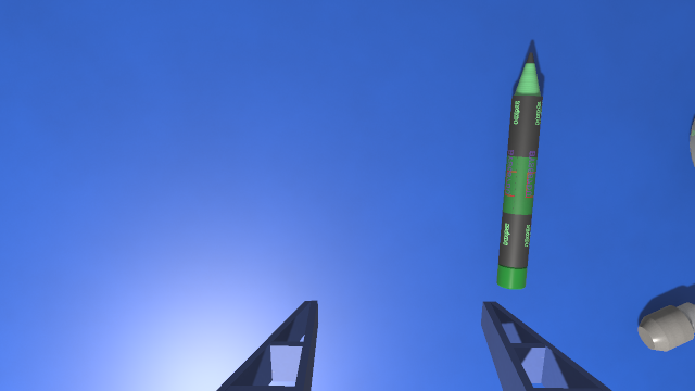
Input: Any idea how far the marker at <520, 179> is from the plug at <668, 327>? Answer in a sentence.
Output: A string stretched from the marker at <520, 179> to the plug at <668, 327> would measure 14.0 centimetres.
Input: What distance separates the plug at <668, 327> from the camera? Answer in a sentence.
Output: From the look of it, the plug at <668, 327> is 35.4 centimetres from the camera.
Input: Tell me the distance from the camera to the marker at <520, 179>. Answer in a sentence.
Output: The marker at <520, 179> appears at a camera distance of 33.3 centimetres.
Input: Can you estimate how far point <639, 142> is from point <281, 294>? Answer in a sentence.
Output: In the real scene, point <281, 294> and point <639, 142> are separated by 24.9 centimetres, point to point.
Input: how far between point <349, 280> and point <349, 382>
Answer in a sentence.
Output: The 3D distance between point <349, 280> and point <349, 382> comes to 6.9 centimetres.
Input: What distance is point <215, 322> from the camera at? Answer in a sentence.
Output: Point <215, 322> has a depth from the camera of 34.5 centimetres.
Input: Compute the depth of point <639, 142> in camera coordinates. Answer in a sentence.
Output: Along the camera's viewing axis, point <639, 142> is 35.6 centimetres out.
